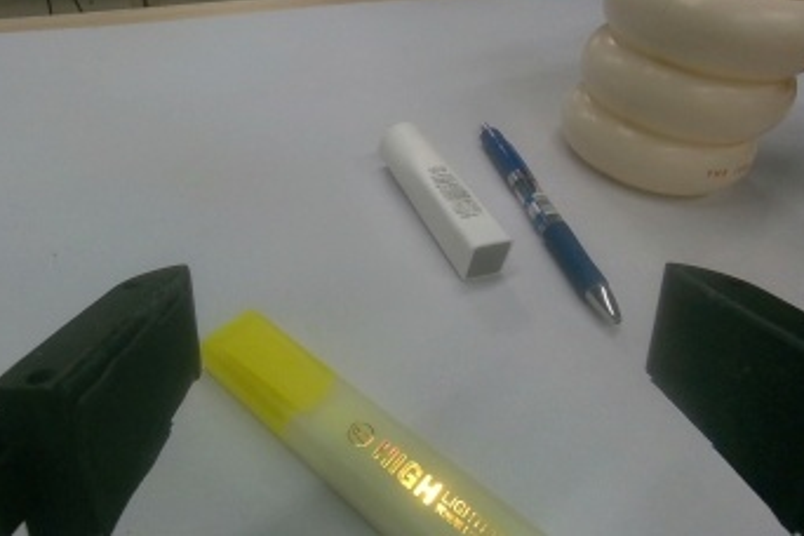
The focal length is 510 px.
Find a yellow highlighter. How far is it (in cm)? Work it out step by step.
Position in the image: (410, 492)
Edge pixels: (335, 487), (390, 416)
Span in pixels = √((390 - 335)² + (487 - 416)²) = 90 px
Actual span ≈ 2.3 cm
Distance from the camera = focal length × actual span / span in pixels = 510 × 2.3 / 90 = 13.0 cm
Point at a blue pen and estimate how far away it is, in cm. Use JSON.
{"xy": [563, 243], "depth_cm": 21.6}
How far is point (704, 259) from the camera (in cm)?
23.3
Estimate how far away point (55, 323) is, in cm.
17.1
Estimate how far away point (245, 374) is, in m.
0.149
